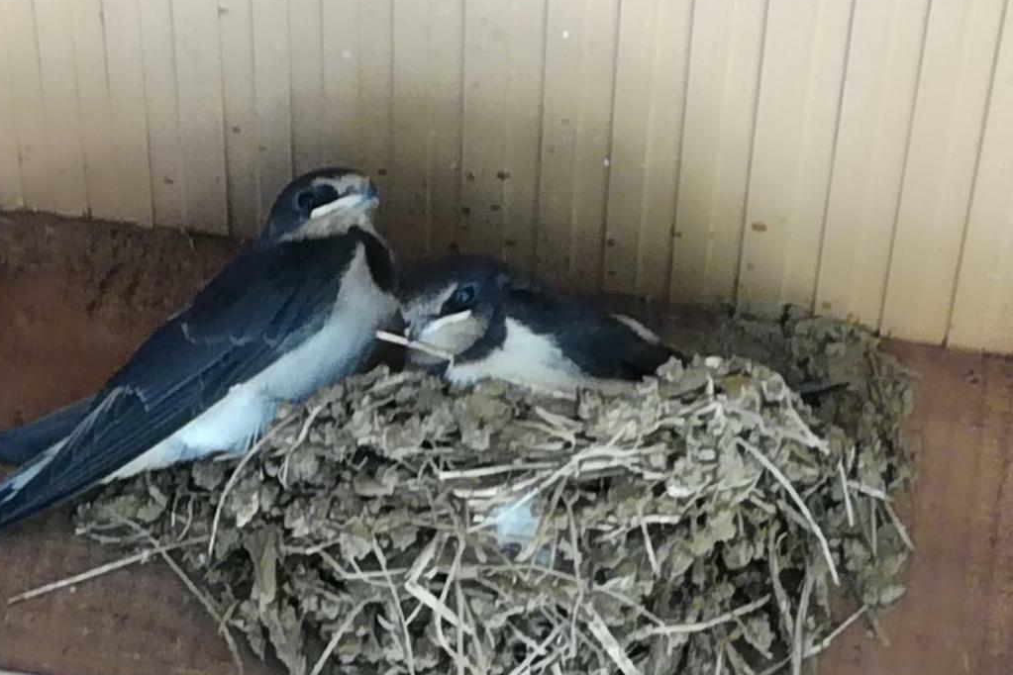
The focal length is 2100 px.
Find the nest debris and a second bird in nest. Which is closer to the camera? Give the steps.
Nest debris: at (555, 538), depth ≈ 48.4 cm
Second bird in nest: at (518, 330), depth ≈ 53.4 cm
Comparison: 48.4 < 53.4
Closer: nest debris
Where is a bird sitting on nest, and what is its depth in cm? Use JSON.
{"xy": [218, 355], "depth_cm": 51.8}
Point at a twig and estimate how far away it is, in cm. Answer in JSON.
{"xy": [102, 571], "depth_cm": 50.2}
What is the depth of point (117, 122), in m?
0.56
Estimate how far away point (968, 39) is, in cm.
50.9
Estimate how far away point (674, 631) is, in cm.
47.9
